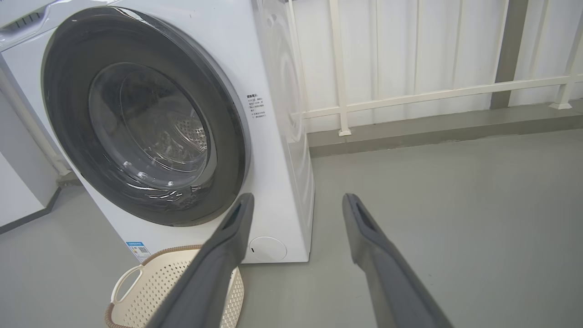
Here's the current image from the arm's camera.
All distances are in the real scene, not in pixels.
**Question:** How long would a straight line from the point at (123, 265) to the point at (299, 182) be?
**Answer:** 0.719 meters

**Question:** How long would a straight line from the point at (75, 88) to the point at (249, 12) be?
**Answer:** 0.403 meters

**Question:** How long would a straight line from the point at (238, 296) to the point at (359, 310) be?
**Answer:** 0.270 meters

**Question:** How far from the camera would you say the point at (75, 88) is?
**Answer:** 0.452 meters

